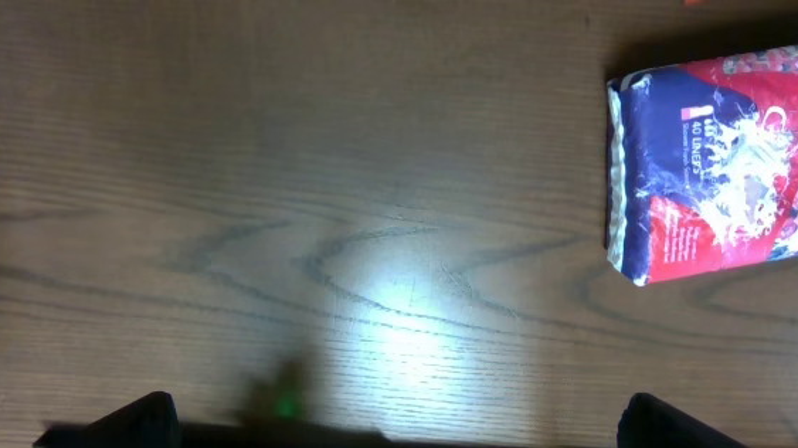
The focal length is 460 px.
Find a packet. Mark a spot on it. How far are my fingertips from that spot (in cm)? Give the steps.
Where the fingertips would meet: at (390, 419), depth ≈ 9.5 cm
Packet: at (733, 163), depth ≈ 29.1 cm
Forward = object depth - fingertip depth = 29.1 - 9.5 = 19.6 cm
Right of the fingertips ≈ 21.7 cm
Down from the fingertips ≈ -9.3 cm
Total distance = √(forward² + right² + down²) = √(19.6² + 21.7² + (-9.3)²) = 30.7 cm
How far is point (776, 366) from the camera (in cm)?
38.6
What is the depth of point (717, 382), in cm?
39.1
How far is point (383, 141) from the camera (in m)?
0.320
